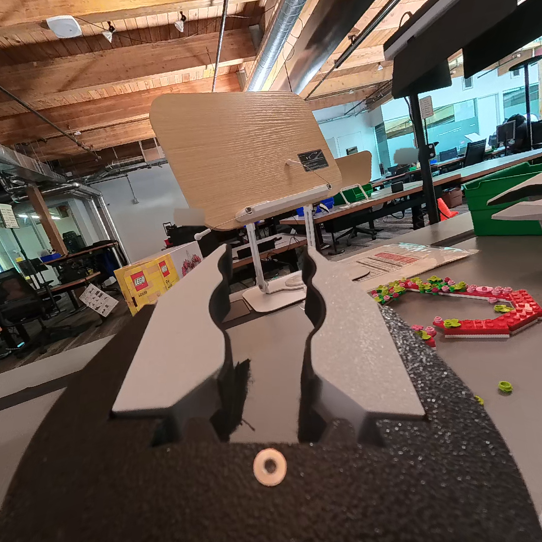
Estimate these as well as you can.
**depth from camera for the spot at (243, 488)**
About 4.6 cm.

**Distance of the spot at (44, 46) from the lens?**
About 333.0 cm.

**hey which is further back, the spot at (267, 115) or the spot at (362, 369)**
The spot at (267, 115).

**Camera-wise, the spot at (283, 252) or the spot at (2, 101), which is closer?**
The spot at (283, 252).

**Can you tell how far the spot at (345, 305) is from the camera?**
About 9.3 cm.

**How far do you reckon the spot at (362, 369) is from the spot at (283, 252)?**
About 180.3 cm.

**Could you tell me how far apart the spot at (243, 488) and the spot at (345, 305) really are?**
About 6.1 cm.

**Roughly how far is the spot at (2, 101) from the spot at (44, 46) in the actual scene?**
About 91.9 cm.

